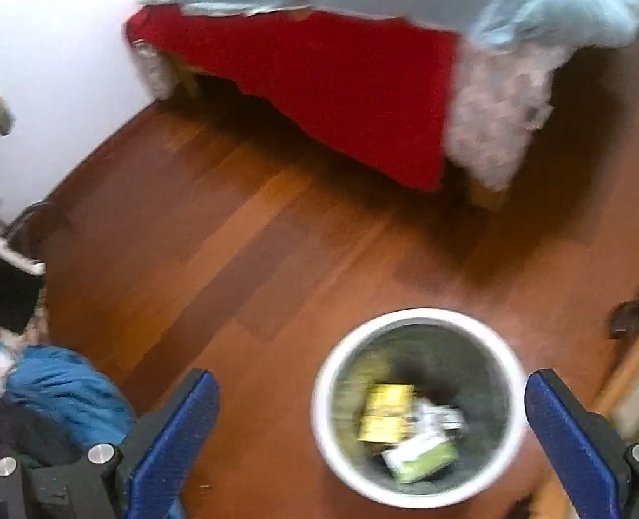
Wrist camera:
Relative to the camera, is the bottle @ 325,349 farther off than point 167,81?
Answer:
I can't answer that: there isn't a bottle in the photo.
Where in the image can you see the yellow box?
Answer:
384,412
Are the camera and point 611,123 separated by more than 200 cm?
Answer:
Nope.
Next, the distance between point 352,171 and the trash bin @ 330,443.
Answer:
81.1 cm.
